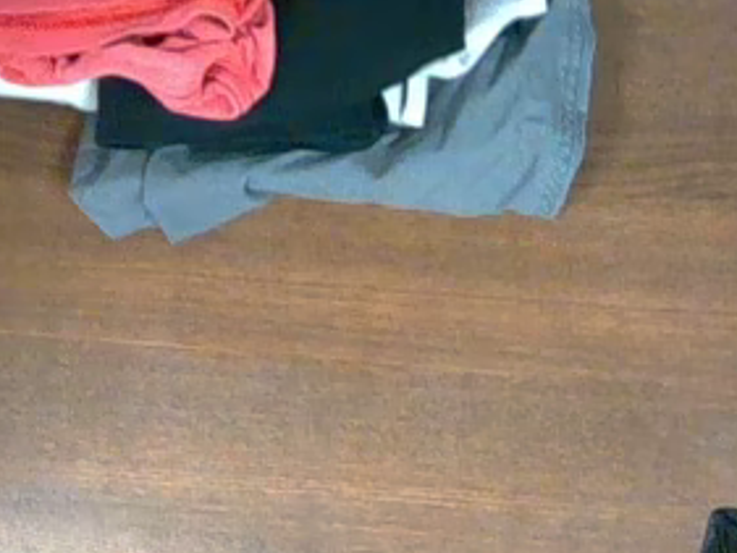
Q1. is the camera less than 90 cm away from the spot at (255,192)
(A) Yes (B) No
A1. (A)

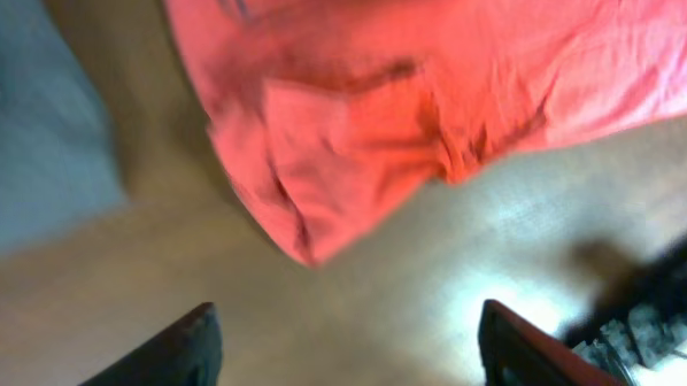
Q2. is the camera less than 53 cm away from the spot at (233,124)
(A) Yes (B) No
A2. (A)

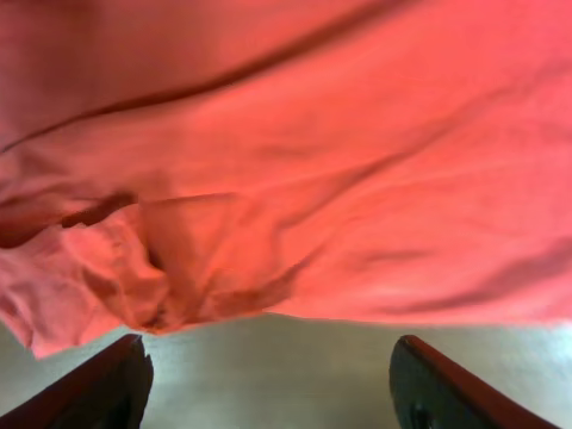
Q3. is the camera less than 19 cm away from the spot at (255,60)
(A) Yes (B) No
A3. (B)

